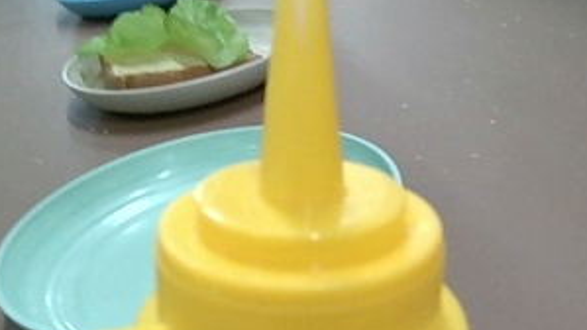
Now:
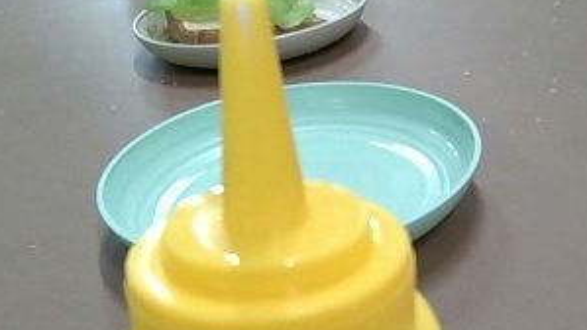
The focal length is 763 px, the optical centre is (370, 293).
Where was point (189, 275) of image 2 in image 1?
moved
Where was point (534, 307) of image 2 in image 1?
out of view
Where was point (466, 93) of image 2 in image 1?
[402, 128]
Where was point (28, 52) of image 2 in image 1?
out of view
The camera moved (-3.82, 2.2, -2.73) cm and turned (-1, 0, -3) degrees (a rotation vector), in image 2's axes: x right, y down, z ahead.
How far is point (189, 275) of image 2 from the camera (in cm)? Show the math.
Match in image 1: it moved, so can't triangulate
Depth ≈ 8.0 cm
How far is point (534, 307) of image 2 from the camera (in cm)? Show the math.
Match in image 1: out of view, so can't triangulate
Depth ≈ 31.7 cm
